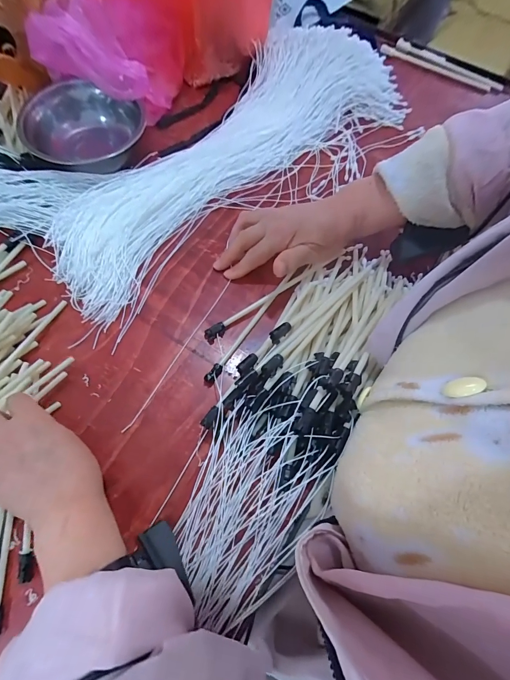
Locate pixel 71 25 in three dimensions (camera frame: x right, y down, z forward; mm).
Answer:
(-206, -342, 379)

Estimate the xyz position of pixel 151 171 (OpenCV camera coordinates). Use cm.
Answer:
(-14.1, -22.0, 44.3)

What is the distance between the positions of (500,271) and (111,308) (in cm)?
35.7

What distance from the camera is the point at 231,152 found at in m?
0.472

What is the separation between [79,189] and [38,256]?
10.1 centimetres

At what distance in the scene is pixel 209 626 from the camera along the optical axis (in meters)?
0.243

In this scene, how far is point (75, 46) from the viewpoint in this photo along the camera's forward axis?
15.14 inches

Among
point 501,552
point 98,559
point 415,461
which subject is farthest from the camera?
point 98,559

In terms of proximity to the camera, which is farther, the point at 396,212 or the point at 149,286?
the point at 149,286

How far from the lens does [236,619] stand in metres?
0.250

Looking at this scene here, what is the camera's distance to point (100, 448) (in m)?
0.306

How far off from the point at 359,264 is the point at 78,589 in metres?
0.416

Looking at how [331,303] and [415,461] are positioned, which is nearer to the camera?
[415,461]

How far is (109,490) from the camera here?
0.291 metres

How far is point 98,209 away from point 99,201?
0.011 metres

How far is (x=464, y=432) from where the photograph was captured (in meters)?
0.177

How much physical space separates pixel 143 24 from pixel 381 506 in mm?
668

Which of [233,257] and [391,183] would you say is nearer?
[391,183]

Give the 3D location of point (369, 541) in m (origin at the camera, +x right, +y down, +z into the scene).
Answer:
(0.063, 0.114, 0.170)

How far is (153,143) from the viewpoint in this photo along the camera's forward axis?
0.480 m

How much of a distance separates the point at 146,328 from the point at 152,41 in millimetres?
446

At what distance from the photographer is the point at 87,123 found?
0.482m

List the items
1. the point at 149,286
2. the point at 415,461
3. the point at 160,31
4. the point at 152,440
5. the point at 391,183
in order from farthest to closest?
1. the point at 160,31
2. the point at 149,286
3. the point at 391,183
4. the point at 152,440
5. the point at 415,461
